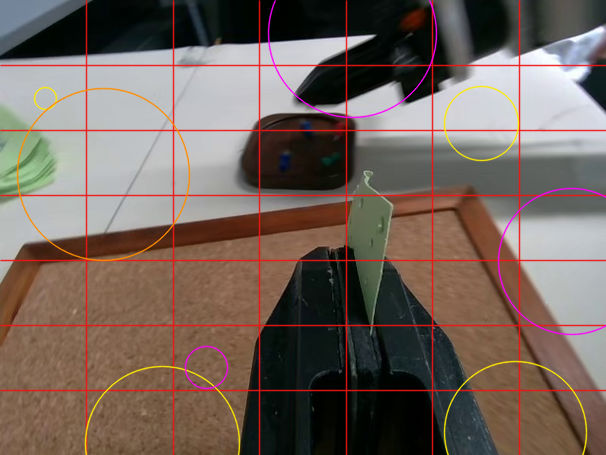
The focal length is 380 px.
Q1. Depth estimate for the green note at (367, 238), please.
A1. about 8 centimeters

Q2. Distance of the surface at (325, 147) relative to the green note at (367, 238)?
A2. about 24 centimeters

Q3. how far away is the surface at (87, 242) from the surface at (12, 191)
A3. about 13 centimeters

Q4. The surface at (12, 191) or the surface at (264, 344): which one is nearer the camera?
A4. the surface at (264, 344)

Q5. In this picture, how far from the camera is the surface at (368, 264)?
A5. about 7 centimeters

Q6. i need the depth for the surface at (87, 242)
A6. about 25 centimeters

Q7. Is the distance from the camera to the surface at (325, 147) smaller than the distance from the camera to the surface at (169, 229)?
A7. nope

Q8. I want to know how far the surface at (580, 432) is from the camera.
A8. about 15 centimeters

